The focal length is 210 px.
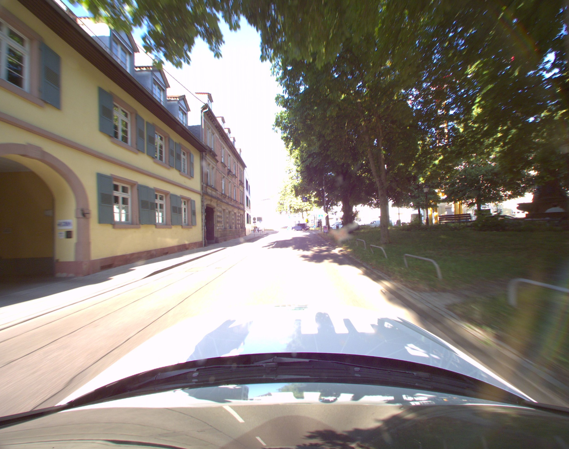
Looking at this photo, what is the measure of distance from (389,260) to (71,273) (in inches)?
431

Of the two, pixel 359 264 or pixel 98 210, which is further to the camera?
pixel 98 210

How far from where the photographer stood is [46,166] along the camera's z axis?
668 cm

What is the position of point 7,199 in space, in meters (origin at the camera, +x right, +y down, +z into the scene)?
(-10.80, -0.89, 8.18)

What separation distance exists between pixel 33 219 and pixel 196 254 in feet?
21.1

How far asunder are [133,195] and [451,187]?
3294cm

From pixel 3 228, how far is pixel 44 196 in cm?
186

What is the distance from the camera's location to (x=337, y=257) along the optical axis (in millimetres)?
9800

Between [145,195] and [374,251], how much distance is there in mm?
11240

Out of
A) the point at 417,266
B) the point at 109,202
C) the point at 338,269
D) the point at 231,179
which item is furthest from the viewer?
the point at 231,179

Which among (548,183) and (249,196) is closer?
(548,183)

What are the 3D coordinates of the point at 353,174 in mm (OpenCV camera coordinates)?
(5240, -3879, 17074)

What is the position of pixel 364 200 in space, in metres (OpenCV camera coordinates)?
(7.62, -2.21, 21.32)

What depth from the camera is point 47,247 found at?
816cm

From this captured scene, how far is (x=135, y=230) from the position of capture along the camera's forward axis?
32.3 feet

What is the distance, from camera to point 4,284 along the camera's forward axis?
20.2 feet

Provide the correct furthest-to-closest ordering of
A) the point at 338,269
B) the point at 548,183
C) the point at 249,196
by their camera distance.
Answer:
1. the point at 249,196
2. the point at 548,183
3. the point at 338,269

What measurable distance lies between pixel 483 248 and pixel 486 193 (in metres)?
23.4

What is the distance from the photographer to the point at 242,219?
111 ft

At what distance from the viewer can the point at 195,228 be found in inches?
627

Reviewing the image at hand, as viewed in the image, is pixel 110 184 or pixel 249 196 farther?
pixel 249 196

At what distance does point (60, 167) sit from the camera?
6728 millimetres

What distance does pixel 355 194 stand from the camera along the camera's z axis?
22.3 m
